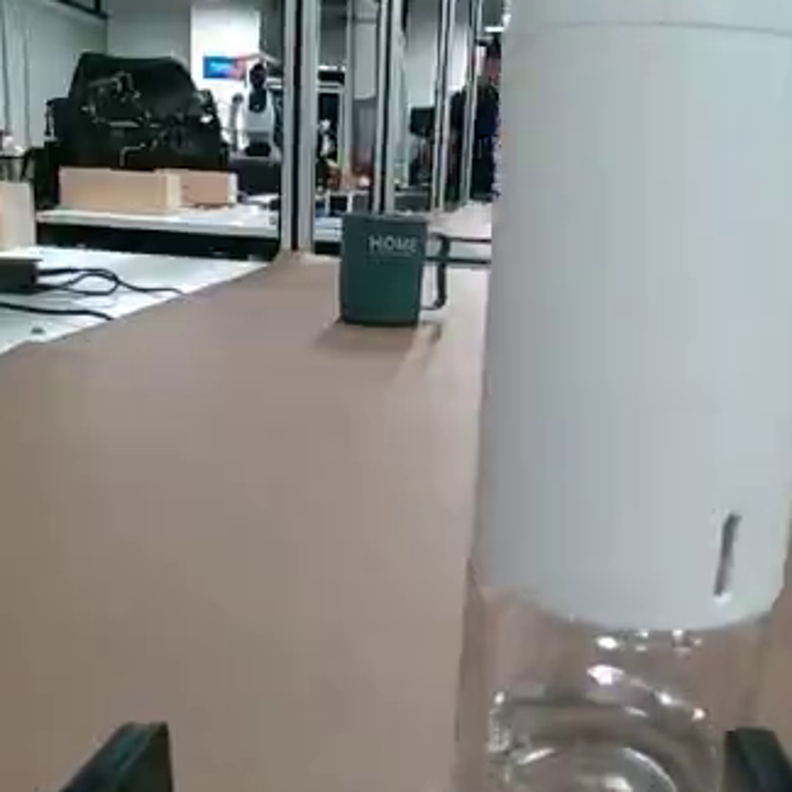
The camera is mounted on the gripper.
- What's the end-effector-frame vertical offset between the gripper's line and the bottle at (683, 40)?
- 0.109 metres up.
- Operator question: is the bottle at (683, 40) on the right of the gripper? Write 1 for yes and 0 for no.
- 1
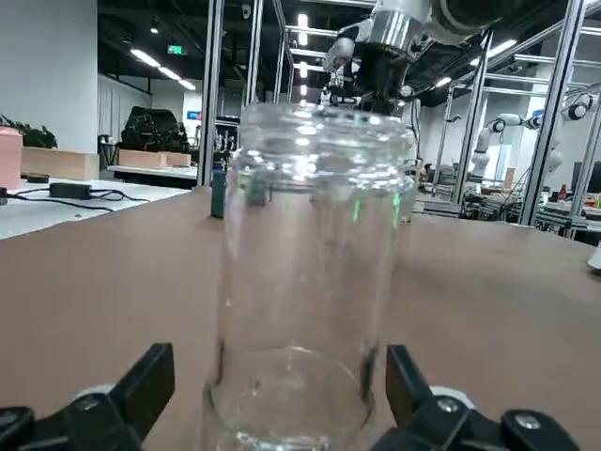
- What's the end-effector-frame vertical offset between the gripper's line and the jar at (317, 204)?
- 0.065 metres up.
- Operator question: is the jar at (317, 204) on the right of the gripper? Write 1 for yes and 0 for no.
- 1
